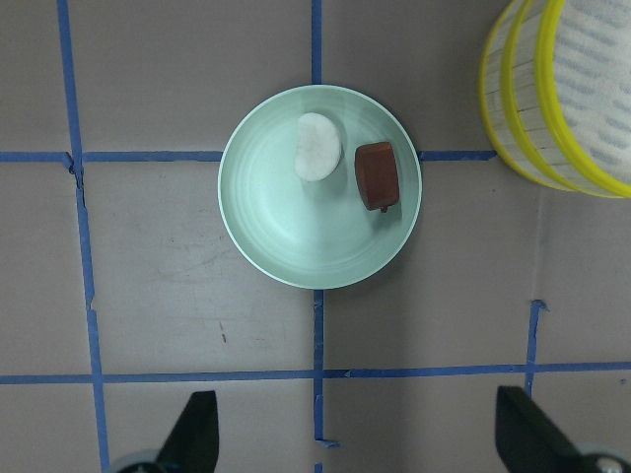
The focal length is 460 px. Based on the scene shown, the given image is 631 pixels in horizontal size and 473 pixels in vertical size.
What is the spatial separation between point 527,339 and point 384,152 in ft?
0.90

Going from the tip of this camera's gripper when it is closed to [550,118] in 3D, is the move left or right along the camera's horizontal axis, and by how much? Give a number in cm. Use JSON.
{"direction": "right", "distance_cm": 17.4}

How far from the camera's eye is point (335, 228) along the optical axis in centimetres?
47.8

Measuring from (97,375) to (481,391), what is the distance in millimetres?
432

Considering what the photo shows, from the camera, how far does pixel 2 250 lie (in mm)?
471

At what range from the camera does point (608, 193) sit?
38.9 centimetres

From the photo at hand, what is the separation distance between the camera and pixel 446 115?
1.528 ft

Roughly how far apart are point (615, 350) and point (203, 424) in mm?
547

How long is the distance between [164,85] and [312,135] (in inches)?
6.07

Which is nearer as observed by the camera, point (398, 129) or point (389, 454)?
point (398, 129)

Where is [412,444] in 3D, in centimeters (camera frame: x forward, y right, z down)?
(53.4, 11.0, 24.1)

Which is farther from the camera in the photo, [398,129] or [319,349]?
[319,349]

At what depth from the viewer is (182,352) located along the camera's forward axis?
19.74 inches

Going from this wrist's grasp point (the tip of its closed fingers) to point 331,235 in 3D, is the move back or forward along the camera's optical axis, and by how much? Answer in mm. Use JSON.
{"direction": "forward", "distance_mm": 319}

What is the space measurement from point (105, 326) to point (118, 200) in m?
0.14

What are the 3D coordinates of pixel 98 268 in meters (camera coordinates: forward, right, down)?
(0.480, -0.231, 0.032)

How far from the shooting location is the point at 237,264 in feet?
1.59

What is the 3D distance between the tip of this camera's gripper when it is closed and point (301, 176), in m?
0.30

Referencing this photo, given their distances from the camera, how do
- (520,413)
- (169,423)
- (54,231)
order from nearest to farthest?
(520,413)
(54,231)
(169,423)

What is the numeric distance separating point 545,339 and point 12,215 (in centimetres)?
58.7

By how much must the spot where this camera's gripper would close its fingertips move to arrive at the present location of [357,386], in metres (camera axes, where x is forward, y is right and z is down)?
(0.357, 0.032, 0.111)

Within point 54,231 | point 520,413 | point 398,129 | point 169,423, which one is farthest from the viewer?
point 169,423

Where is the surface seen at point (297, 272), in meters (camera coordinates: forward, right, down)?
(0.473, -0.022, 0.035)

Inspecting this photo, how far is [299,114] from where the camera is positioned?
0.45 meters

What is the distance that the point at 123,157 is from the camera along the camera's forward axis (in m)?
0.46

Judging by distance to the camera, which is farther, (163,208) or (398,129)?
(163,208)

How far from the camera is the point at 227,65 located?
44.7cm
